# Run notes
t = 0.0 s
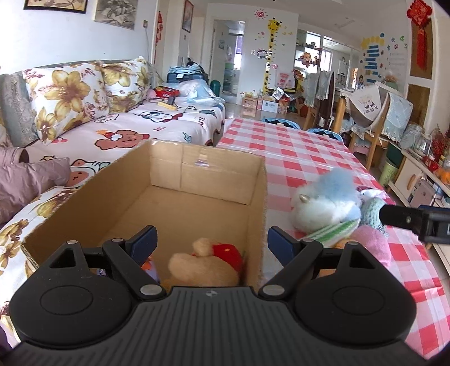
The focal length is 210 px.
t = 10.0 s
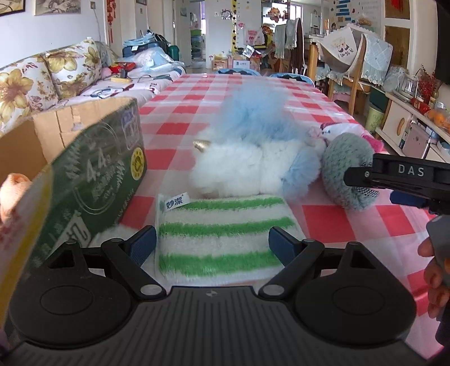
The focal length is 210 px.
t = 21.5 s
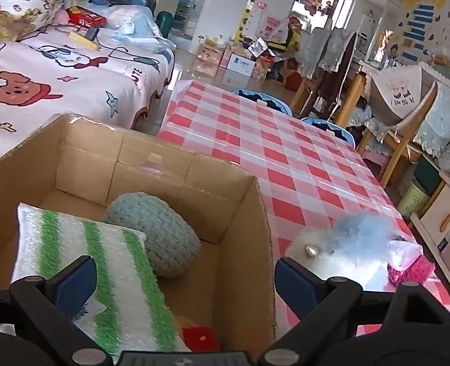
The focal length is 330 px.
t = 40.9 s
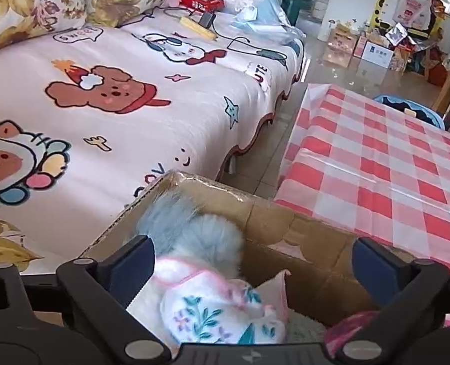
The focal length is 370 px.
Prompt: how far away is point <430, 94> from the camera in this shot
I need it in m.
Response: 3.197 metres.

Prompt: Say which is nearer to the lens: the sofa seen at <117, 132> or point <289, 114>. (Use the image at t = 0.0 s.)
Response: The sofa seen at <117, 132>.

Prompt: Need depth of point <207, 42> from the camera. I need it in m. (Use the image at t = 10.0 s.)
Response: 3.384 metres.

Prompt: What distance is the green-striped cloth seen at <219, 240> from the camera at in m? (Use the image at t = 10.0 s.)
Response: 0.144 metres.

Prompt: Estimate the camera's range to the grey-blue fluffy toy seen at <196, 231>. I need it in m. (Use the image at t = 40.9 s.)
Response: 0.248 metres.

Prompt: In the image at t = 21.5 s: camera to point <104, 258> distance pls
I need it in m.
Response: 0.176 metres.

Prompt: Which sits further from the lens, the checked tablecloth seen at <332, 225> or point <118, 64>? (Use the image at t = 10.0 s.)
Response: Point <118, 64>.

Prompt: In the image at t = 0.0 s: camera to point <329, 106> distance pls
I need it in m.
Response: 1.843 metres.

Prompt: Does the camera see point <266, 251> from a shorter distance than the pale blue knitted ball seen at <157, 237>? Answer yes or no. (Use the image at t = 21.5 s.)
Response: Yes.

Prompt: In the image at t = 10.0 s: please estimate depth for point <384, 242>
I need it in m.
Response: 0.134 metres.

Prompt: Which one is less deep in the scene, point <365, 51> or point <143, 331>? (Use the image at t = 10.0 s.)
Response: Point <143, 331>.

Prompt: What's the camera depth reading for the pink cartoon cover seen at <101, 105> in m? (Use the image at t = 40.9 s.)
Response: 0.734 metres.

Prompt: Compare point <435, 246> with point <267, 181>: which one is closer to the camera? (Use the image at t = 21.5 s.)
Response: Point <267, 181>.

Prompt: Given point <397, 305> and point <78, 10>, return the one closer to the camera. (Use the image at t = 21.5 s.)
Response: Point <397, 305>.

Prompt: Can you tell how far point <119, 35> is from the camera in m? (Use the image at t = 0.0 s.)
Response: 1.327 metres.

